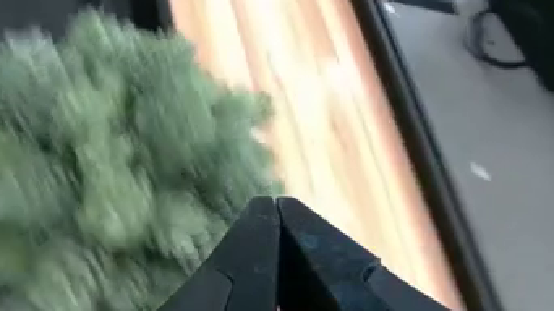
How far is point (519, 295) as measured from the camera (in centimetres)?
168.5

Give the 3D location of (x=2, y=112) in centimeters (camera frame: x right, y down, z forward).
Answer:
(-9.2, -1.4, 16.8)

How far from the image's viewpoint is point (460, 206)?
426 millimetres

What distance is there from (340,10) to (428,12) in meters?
1.836

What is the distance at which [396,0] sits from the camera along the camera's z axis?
2.095 metres

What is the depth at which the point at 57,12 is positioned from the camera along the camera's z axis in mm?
314

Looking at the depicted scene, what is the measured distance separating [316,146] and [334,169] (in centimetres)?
2.1

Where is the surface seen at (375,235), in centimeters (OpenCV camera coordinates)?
(6.9, 5.7, 38.9)

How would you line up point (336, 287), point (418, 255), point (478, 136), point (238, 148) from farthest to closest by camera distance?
1. point (478, 136)
2. point (418, 255)
3. point (238, 148)
4. point (336, 287)

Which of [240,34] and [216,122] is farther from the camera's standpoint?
[240,34]

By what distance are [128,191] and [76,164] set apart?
27 millimetres

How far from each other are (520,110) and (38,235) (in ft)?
7.473

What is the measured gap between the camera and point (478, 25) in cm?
228.4

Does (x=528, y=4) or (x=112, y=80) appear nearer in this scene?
(x=112, y=80)

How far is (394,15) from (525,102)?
66.8 cm

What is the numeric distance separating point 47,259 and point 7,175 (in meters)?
0.028

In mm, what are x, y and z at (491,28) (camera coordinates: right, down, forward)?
(927, -556, 2337)

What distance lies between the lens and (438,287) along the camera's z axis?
397mm

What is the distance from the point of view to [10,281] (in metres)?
0.162

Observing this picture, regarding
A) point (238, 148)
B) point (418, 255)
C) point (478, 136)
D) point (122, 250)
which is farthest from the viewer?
point (478, 136)

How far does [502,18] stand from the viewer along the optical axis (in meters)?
2.341

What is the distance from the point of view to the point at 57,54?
0.171 m
